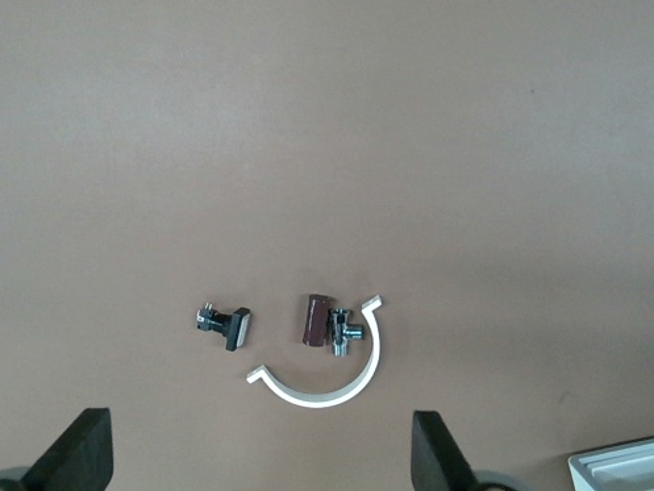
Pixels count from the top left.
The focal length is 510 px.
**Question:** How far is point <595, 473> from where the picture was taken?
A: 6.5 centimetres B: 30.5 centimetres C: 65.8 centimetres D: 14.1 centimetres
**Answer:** C

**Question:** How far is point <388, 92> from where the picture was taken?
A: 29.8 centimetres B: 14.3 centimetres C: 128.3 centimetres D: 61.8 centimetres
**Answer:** D

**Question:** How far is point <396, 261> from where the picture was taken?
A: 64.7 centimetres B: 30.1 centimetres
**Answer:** A

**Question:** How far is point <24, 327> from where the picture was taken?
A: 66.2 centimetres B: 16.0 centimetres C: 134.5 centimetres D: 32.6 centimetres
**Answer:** A

